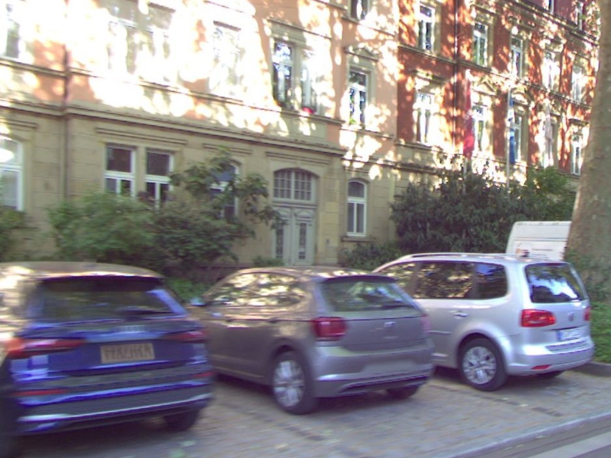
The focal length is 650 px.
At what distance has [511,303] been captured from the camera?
24.7ft

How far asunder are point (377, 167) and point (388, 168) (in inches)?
23.1

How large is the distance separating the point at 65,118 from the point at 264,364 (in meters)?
11.5

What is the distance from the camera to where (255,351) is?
6.88 m

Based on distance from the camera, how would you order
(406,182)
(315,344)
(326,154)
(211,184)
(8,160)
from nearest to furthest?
(315,344), (8,160), (211,184), (326,154), (406,182)

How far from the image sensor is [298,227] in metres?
20.0

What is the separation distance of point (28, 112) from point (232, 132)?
16.9 feet

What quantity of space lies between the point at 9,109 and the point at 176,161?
4059 millimetres

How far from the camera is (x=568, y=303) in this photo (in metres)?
7.65

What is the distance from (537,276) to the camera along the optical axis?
7566 mm

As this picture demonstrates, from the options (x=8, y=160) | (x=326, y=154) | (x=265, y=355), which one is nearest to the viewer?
(x=265, y=355)

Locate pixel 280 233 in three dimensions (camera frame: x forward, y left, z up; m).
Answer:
(19.58, 0.74, -0.14)

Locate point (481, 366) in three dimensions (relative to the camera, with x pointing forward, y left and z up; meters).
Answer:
(7.72, -2.16, -1.62)

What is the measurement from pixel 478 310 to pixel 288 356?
2.68 m

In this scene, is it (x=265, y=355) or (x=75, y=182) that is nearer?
(x=265, y=355)

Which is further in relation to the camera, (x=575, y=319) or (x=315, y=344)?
(x=575, y=319)

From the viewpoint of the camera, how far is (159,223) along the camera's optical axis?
14061 millimetres

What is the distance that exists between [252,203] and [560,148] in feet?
58.9

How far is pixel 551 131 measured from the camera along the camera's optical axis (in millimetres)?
24435

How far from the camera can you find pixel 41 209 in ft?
52.1

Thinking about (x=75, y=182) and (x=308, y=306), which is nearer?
(x=308, y=306)

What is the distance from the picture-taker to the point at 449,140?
82.0 ft

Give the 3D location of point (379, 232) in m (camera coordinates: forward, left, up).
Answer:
(22.72, -2.65, -0.12)
